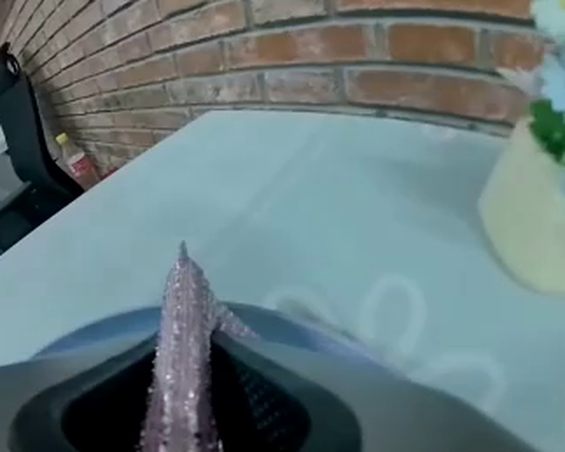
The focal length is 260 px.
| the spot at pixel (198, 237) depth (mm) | 214 |
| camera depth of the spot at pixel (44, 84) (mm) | 707 |
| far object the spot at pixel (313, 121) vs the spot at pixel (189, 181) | spot at pixel (313, 121) |
